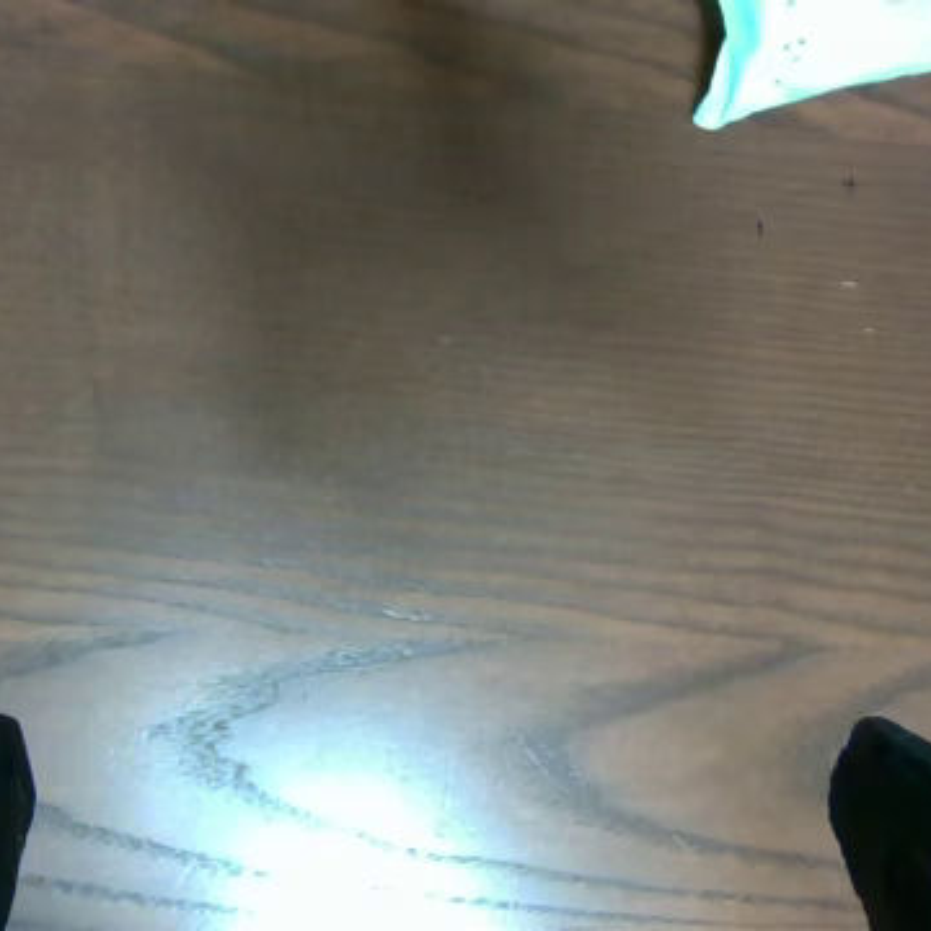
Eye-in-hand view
the pale green packet vert. offset from the gripper's centerline, wrist cam:
up 0.08 m
the pale green packet left-right relation to gripper:
right
the pale green packet z distance from camera:
0.29 m
